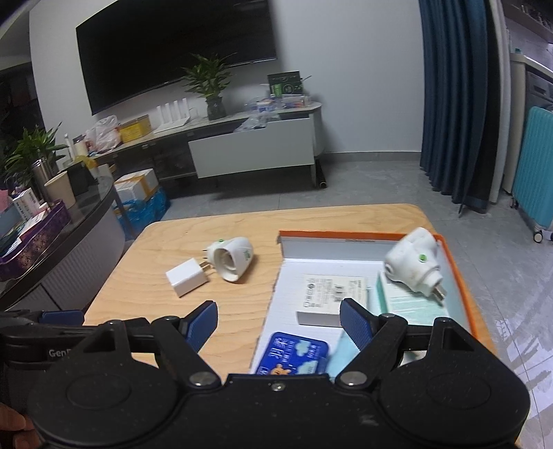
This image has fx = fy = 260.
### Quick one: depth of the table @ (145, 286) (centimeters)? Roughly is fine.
37 cm

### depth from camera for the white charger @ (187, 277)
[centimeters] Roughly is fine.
34 cm

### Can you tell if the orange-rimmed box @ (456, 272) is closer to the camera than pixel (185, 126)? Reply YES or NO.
YES

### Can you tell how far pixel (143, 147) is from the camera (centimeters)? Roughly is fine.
126 cm

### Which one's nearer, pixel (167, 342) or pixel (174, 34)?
Pixel (167, 342)

